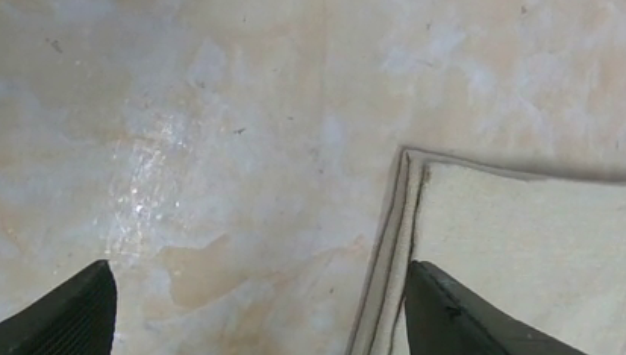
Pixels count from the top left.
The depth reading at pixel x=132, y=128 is 8.7 inches.
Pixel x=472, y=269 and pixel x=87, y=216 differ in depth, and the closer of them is pixel x=87, y=216.
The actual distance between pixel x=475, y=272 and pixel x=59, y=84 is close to 9.2 inches.
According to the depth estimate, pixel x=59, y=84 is 8.0 inches from the camera.
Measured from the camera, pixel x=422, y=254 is 12.5 inches away.
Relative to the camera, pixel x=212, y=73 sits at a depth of 9.3 inches.
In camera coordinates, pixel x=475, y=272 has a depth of 13.7 inches.
